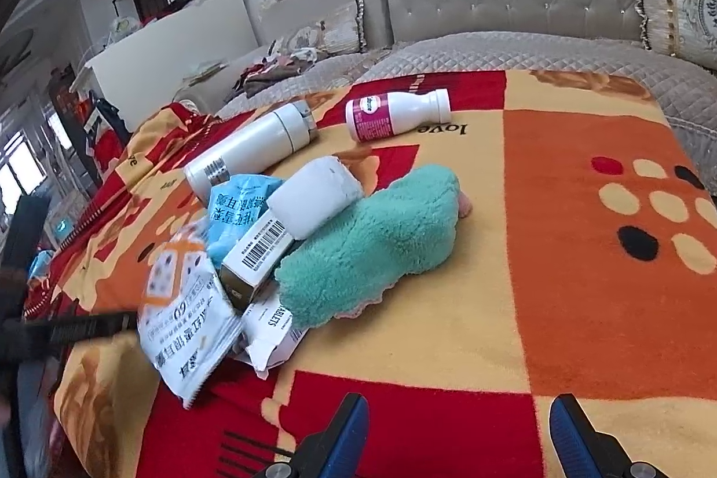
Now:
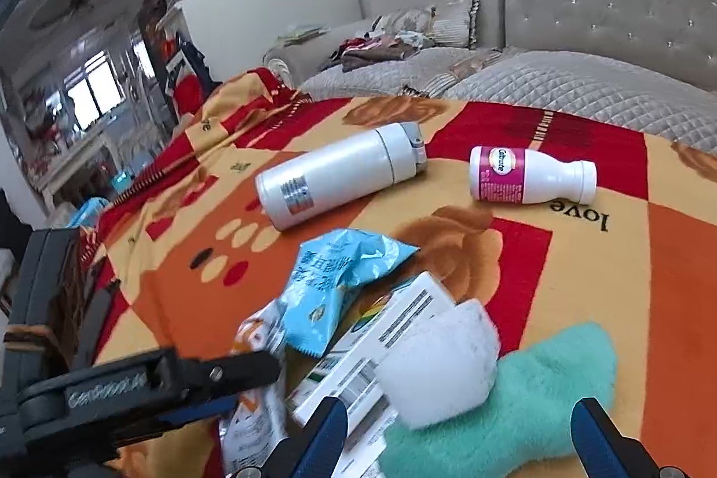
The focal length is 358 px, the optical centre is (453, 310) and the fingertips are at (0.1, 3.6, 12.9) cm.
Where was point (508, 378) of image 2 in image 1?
[366, 201]
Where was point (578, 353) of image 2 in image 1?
[417, 174]
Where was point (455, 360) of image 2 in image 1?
[317, 179]
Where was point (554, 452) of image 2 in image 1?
[421, 256]
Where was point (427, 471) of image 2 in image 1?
[309, 267]
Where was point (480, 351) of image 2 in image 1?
[337, 174]
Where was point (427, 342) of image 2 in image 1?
[299, 176]
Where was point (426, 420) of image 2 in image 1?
[305, 229]
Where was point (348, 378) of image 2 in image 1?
[257, 239]
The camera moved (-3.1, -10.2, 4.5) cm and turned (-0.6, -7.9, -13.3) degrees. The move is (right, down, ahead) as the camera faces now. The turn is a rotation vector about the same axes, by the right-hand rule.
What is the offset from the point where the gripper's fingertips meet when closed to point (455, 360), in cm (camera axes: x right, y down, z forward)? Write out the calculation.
In image 1: (317, 179)
Lens distortion: too large to triangulate
Depth ≈ 13.1 cm
Right of the camera = (x − centre x) × depth ÷ focal length = (455 − 453) × 13.1 ÷ 358 = 0.1 cm
Down from the camera = (y − centre y) × depth ÷ focal length = (360 − 310) × 13.1 ÷ 358 = 1.8 cm
Offset = (right, down, depth) − fingertips = (0.1, 1.8, 13.1) − (0.1, 3.6, 12.9) = (0.0, -1.8, 0.2) cm
Would closing now pinch that exact spot? maybe
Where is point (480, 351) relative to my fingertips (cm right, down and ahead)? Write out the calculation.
In image 1: (337, 174)
Lens distortion: too large to triangulate
Depth ≈ 13.5 cm
Right of the camera = (x − centre x) × depth ÷ focal length = (480 − 453) × 13.5 ÷ 358 = 1.0 cm
Down from the camera = (y − centre y) × depth ÷ focal length = (351 − 310) × 13.5 ÷ 358 = 1.5 cm
Offset = (right, down, depth) − fingertips = (1.0, 1.5, 13.5) − (0.1, 3.6, 12.9) = (0.9, -2.1, 0.6) cm
Would closing now pinch that exact spot? no
